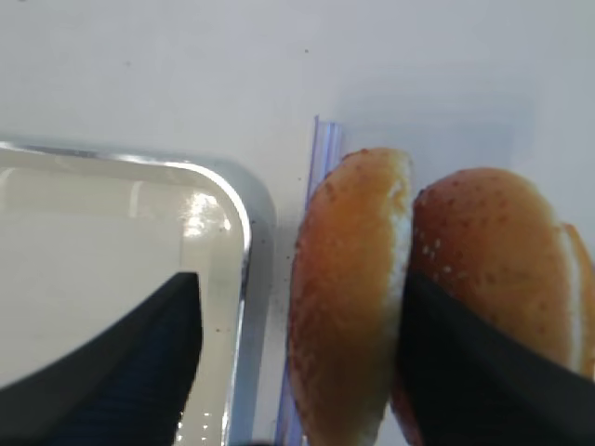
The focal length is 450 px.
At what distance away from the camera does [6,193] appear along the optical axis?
0.651ft

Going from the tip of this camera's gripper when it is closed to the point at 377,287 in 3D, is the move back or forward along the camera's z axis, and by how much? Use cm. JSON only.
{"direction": "back", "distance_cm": 2.2}

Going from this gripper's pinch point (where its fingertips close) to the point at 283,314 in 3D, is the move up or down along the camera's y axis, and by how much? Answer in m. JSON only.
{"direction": "down", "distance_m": 0.021}

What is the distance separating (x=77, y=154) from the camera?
18.1cm

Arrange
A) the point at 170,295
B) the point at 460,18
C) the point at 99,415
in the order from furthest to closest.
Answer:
the point at 460,18 > the point at 170,295 > the point at 99,415

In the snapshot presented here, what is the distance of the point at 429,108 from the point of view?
0.192 m

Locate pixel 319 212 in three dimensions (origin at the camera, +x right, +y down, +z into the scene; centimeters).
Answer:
(0.5, 0.1, 12.0)

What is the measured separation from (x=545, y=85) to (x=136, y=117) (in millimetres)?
173

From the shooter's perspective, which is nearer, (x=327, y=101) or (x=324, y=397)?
(x=324, y=397)

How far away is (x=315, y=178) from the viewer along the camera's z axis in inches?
7.70

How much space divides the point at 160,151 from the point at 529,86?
0.158 meters

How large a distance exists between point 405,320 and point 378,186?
33 mm

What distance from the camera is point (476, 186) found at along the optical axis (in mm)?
124

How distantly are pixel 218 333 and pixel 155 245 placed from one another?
0.154ft

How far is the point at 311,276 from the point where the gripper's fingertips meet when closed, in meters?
0.014

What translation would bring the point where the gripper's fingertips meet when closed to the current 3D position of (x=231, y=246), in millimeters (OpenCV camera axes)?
(-29, -9, 74)

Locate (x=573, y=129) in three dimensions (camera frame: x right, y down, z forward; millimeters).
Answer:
(113, -33, 190)

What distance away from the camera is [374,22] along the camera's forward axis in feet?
0.626

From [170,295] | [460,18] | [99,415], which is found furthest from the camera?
[460,18]

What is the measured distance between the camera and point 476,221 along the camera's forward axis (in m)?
0.116

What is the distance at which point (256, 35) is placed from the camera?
193 millimetres

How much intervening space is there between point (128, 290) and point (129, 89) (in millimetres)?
87

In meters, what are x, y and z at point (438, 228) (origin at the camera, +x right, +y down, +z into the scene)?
(0.038, 0.005, 0.124)

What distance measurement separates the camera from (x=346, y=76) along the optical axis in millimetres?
193

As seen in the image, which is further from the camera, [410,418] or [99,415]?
[410,418]

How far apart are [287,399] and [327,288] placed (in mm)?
116
